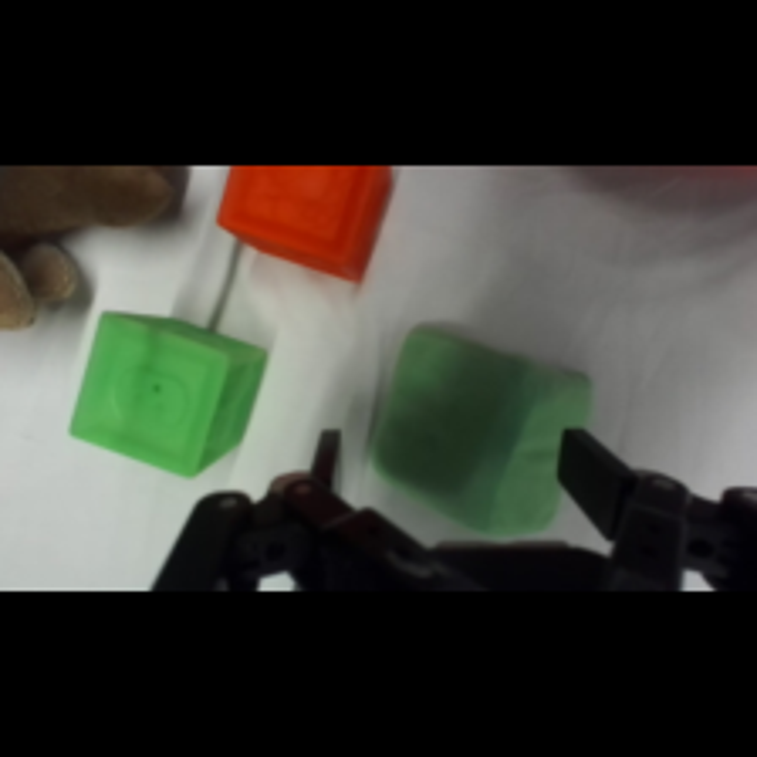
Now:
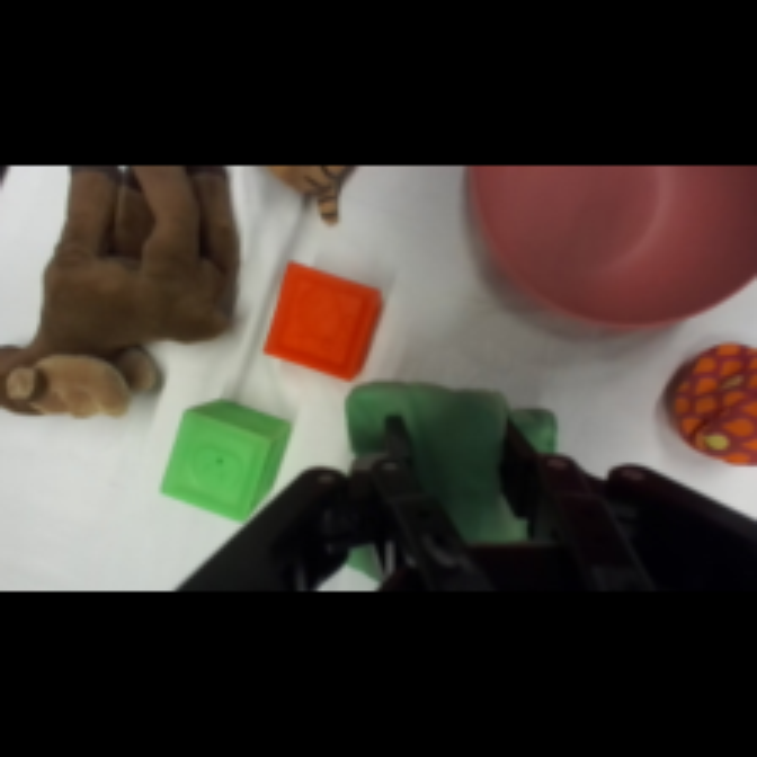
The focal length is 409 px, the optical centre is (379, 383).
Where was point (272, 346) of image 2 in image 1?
[228, 215]
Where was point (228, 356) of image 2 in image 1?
[179, 257]
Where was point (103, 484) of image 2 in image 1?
[15, 435]
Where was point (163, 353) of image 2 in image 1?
[90, 252]
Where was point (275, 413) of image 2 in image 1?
[245, 339]
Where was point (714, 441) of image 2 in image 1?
out of view
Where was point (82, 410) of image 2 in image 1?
out of view
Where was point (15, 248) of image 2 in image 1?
out of view
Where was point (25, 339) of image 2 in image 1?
out of view
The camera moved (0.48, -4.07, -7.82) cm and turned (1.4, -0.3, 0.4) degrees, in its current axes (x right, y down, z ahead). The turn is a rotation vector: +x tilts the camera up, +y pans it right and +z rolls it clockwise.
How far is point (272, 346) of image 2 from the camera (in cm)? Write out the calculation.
Match in image 1: (228, 215)
Lens distortion: small
Corrected for the turn = (228, 215) rotated by (-1.4, 0.3, -0.4) degrees = (231, 228)
Shift in y = 228 - 346 = -118 px
Pixels from centre = 228 - 383 = -155 px
Depth = (focal length * move down - pixels from centre * move ahead) / shift = (409 * (-4.07) - (-155) * (-7.82)) / (-118) = (-1664.63 - 1212.1) / (-118) = -2876.73 / (-118) = 24.4 cm
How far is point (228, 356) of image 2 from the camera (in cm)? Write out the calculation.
Match in image 1: (179, 257)
Lens distortion: small
Corrected for the turn = (179, 257) rotated by (-1.4, 0.3, -0.4) degrees = (182, 270)
Shift in y = 270 - 356 = -86 px
Pixels from centre = 270 - 383 = -113 px
Depth = (focal length * move down - pixels from centre * move ahead) / shift = (409 * (-4.07) - (-113) * (-7.82)) / (-86) = (-1664.63 - 883.66) / (-86) = -2548.29 / (-86) = 29.6 cm
